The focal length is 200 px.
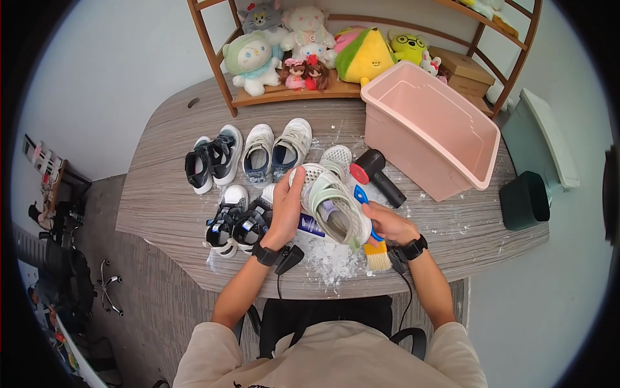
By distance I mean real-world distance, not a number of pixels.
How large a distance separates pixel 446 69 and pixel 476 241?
1.853 ft

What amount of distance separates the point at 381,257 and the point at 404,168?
0.239 m

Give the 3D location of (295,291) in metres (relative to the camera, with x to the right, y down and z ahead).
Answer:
(-0.046, 0.214, 0.403)

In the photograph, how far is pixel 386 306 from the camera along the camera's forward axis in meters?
0.579

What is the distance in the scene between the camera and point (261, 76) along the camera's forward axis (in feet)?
1.687

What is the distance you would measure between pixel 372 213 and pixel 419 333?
0.524 m

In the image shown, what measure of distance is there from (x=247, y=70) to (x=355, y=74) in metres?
0.314

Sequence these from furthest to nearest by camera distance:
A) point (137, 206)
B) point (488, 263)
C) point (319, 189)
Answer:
point (137, 206), point (488, 263), point (319, 189)

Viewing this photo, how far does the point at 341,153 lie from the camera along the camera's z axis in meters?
0.468

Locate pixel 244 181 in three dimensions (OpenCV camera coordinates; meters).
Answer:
(-0.189, -0.036, 0.500)

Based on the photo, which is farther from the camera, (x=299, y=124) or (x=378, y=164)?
(x=299, y=124)

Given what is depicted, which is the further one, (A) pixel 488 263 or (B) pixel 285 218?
(A) pixel 488 263

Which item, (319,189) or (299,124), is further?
(299,124)

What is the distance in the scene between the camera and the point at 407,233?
34.6 centimetres

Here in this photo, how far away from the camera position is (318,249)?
17.05 inches

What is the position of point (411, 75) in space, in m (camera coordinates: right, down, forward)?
(0.254, -0.318, 0.412)

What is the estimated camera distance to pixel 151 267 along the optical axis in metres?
1.142

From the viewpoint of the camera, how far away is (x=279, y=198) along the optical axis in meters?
0.352

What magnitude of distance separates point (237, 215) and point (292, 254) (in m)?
0.155

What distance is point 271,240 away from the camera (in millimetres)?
342

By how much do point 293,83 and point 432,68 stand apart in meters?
0.449

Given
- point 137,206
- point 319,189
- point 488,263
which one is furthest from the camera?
point 137,206

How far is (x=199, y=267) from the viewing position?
426mm
